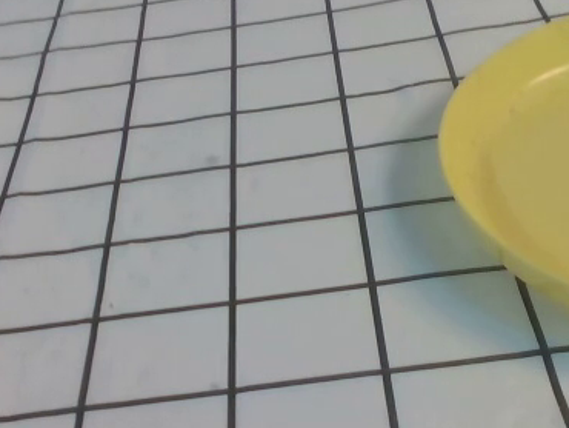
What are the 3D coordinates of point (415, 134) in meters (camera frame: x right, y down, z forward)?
(0.053, -0.032, 0.377)

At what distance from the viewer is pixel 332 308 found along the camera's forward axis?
30.8cm

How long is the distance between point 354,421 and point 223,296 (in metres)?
0.07

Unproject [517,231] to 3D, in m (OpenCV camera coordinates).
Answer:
(0.079, 0.006, 0.318)

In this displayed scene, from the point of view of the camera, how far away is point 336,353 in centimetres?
29.3

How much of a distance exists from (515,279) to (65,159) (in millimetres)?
202

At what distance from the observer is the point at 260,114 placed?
40.6 centimetres

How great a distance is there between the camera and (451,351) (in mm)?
286

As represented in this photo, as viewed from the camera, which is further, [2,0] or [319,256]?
[2,0]

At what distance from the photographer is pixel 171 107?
0.42m

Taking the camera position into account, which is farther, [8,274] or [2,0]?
[2,0]

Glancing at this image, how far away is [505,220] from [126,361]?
137mm

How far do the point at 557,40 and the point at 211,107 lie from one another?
0.15 meters

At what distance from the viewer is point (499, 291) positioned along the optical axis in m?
0.30

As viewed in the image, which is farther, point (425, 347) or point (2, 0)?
point (2, 0)

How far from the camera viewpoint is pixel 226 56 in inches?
17.74

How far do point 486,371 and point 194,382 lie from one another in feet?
0.30

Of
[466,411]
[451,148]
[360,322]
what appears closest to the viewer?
[466,411]

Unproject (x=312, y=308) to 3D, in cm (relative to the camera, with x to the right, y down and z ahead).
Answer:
(1.0, 3.2, 31.0)

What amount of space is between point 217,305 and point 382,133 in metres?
0.11

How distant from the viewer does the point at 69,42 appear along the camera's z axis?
19.21 inches

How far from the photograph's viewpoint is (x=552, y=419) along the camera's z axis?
10.24 inches

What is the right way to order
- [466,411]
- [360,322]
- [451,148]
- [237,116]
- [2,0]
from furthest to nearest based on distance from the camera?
[2,0]
[237,116]
[451,148]
[360,322]
[466,411]
